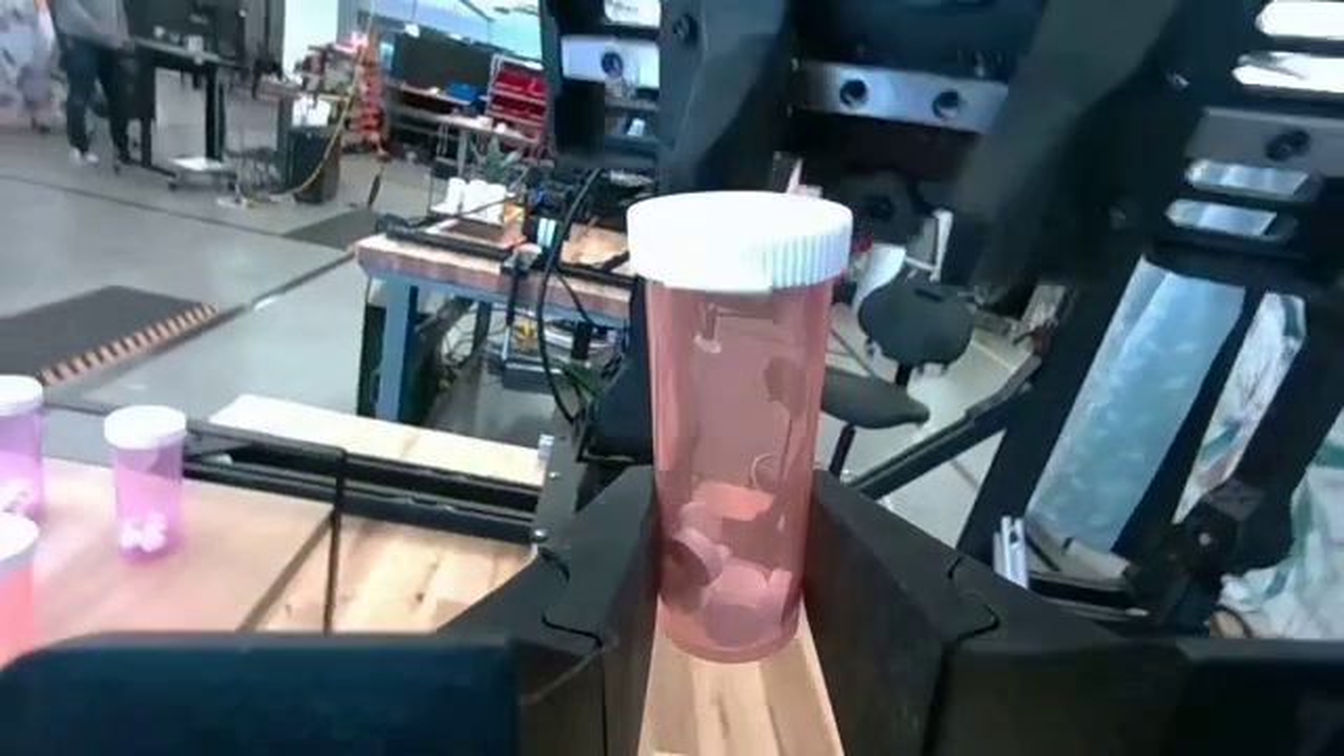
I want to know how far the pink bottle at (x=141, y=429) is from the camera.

Roughly 27.9 cm

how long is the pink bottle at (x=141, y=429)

Roughly 6.8 cm

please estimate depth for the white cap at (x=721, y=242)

Roughly 7.4 cm

